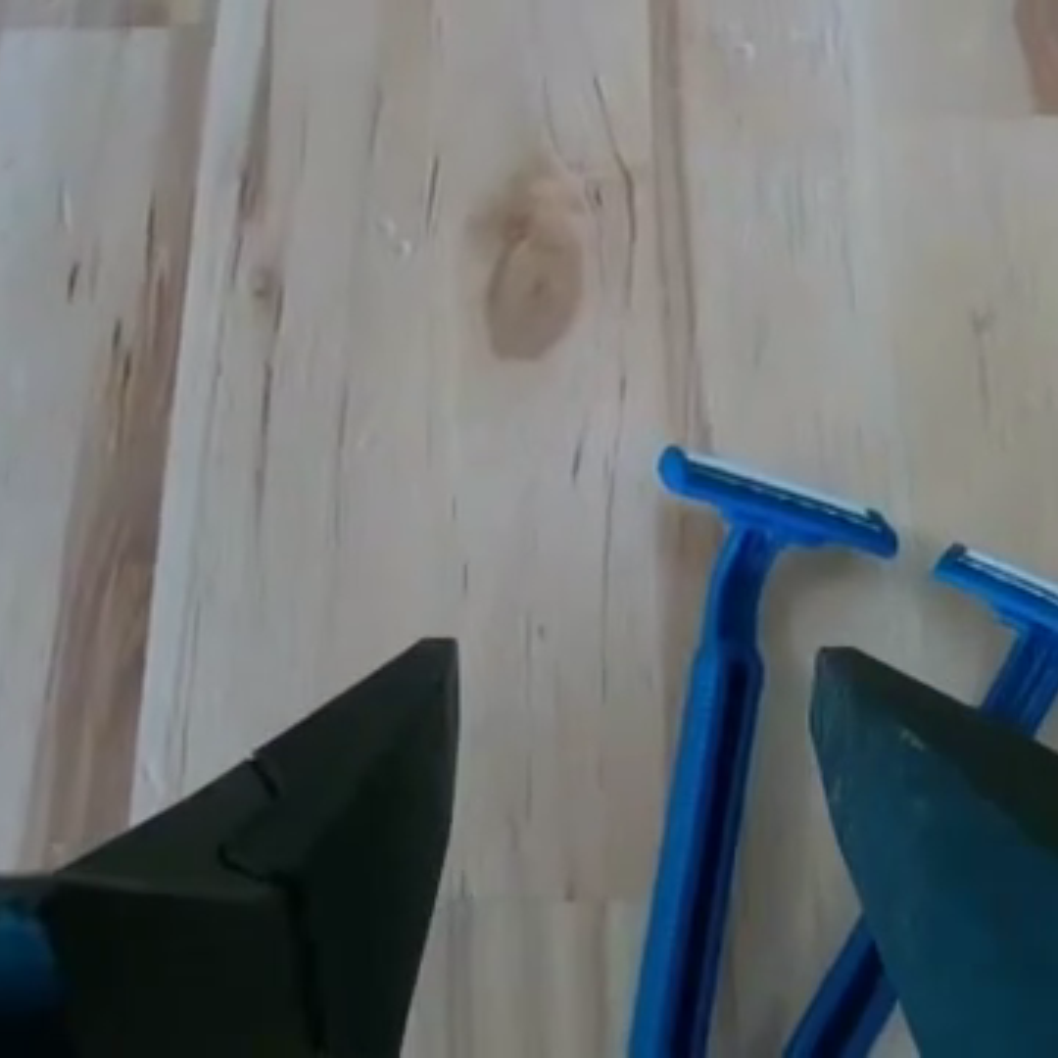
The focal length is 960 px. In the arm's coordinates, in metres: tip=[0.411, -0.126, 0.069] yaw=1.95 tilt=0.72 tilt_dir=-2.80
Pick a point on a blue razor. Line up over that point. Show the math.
Blue razor: at (777, 515)
Spot straight below the gripper: (607, 765)
Offset right in the picture ≈ 0.029 m
Offset up in the picture ≈ 0.039 m
Picture right, in the arm's axes = (cos(yaw), sin(yaw)) = (cos(1.95), sin(1.95)) = (-0.370, 0.929)
Picture up, in the arm's axes = (-sin(yaw), cos(yaw)) = (-0.929, -0.370)
Move = offset right × picture right + offset up × picture up = 0.029 × (-0.370, 0.929) + 0.039 × (-0.929, -0.370) = (-0.047, 0.013) m
Goal = tip + move = (0.411, -0.126) + (-0.047, 0.013) = (0.364, -0.113) m
Length of the move = √((-0.047)² + 0.013²) = 0.049 m
Lined up already (within 0.02 m)? 0.049 ≥ 0.02, so no
